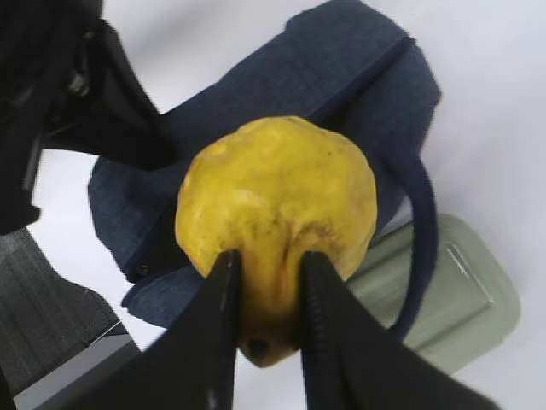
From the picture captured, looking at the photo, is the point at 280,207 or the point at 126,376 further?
the point at 280,207

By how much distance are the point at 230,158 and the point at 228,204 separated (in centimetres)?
1.8

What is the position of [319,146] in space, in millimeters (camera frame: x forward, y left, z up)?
(136, -14, 14)

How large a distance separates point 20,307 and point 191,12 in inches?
44.37

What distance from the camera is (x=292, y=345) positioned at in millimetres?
111

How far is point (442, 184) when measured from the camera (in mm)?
402

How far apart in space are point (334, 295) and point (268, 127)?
2.52 inches

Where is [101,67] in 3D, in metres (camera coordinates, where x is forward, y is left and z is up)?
(0.206, 0.085, 0.059)

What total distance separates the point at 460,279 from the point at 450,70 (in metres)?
0.219

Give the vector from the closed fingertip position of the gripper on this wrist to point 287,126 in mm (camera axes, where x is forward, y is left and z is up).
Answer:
(15, -5, 46)

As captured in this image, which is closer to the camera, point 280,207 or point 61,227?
point 280,207

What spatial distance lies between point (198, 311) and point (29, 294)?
137.4cm

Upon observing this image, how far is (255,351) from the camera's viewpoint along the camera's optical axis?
0.355ft

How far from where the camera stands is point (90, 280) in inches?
16.50

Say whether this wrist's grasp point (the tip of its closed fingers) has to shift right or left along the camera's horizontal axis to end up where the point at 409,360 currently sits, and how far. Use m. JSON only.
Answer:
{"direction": "right", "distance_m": 0.023}

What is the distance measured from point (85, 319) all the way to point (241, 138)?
48.87 inches

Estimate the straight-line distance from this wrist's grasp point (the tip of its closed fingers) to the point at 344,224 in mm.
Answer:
31

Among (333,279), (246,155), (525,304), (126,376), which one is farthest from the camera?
(525,304)

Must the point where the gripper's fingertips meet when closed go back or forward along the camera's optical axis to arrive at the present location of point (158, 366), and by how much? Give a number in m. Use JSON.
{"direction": "back", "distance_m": 0.055}

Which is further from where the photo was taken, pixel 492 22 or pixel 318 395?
pixel 492 22

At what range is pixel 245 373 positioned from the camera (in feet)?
1.267

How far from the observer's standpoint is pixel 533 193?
389 millimetres

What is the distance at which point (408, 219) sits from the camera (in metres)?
0.347

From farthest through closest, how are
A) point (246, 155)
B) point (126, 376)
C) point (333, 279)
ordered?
1. point (246, 155)
2. point (333, 279)
3. point (126, 376)

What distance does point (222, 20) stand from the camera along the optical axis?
18.76 inches

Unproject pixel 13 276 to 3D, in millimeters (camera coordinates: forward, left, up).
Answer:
(1248, 774, -256)

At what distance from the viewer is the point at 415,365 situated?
0.220ft
